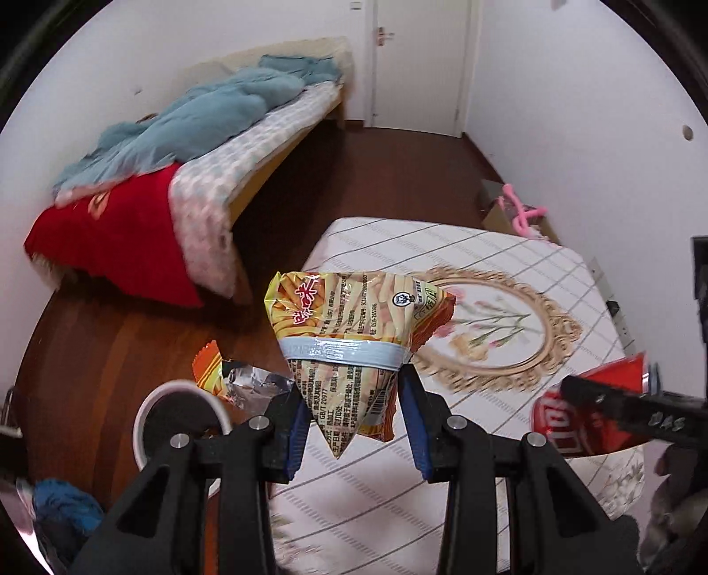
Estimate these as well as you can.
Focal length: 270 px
Estimate the distance between the camera and the surface at (x=162, y=295). [metres] Round it.

0.7

The surface at (x=267, y=356) from the surface at (x=392, y=139), distance in metres? Round it.

2.0

The surface at (x=418, y=208) nearer to the lens than the surface at (x=392, y=139)?

yes

